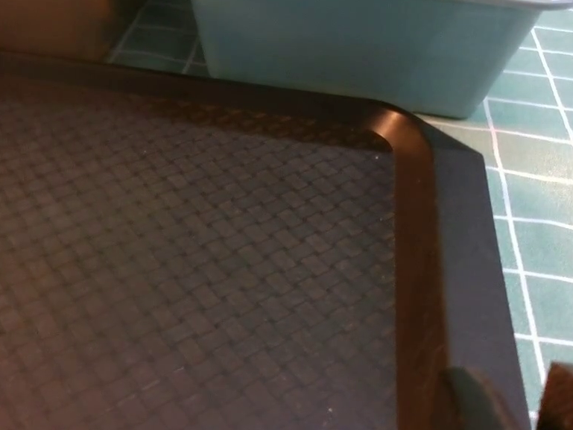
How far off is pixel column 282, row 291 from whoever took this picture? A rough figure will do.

Roughly 29 centimetres.

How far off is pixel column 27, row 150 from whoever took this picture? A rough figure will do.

Roughly 35 centimetres.

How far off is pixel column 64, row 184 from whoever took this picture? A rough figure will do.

Roughly 33 centimetres.

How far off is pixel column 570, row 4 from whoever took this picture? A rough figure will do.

Roughly 34 centimetres.

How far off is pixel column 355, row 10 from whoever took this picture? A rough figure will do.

Roughly 36 centimetres.

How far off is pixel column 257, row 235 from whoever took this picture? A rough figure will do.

Roughly 32 centimetres.

